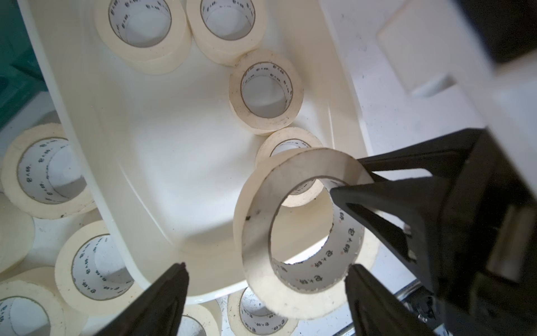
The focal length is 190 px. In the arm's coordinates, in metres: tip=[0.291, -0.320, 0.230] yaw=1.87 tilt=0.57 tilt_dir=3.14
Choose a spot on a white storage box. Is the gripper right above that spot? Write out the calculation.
White storage box: at (174, 159)
Going straight down, the gripper lands at: (261, 256)
Gap right in the image: about -0.107 m
Gap up in the image: about 0.076 m
Image right, in the arm's axes = (cos(yaw), sin(yaw)) = (cos(1.87), sin(1.87)) = (-0.295, 0.956)
Image up, in the arm's axes = (-sin(yaw), cos(yaw)) = (-0.956, -0.295)
Move = gap right * image right + gap up * image up = -0.107 * (-0.295, 0.956) + 0.076 * (-0.956, -0.295) = (-0.041, -0.125) m
New position = tip + move = (0.291, -0.320) + (-0.041, -0.125) = (0.250, -0.445) m
Length of the move = sqrt((-0.041)^2 + (-0.125)^2) = 0.132 m
Lined up (within 0.02 m)? 0.132 >= 0.02, so no
